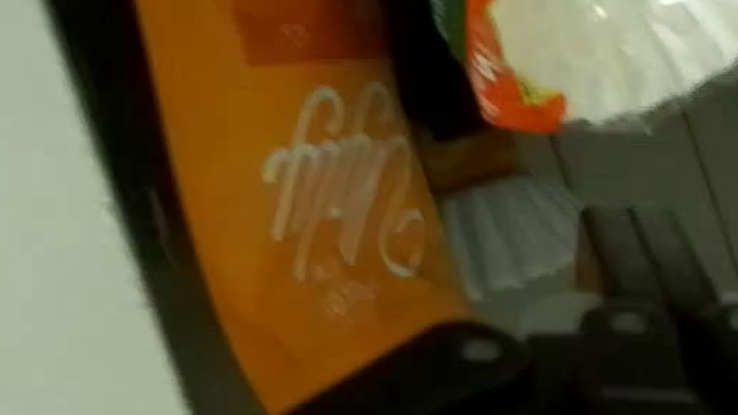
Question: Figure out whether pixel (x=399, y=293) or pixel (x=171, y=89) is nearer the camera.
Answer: pixel (x=171, y=89)

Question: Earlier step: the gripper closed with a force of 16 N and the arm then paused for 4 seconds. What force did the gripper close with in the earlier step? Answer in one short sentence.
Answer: The gripper closed with a force of 16 N.

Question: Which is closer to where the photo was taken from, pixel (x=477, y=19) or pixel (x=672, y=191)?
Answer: pixel (x=477, y=19)

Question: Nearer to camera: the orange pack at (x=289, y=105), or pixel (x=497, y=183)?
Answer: orange pack at (x=289, y=105)

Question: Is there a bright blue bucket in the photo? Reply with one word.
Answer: No

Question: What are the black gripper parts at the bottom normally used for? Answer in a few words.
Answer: Grasping and holding objects

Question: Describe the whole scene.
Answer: A blurry close-up shows a large orange package with pale script lettering on the left. To its right are whitish, crinkled packages, one with a red-orange printed part, over a grey surface with dark lines. Black gripper parts show along the bottom, and a pale area fills the left edge.

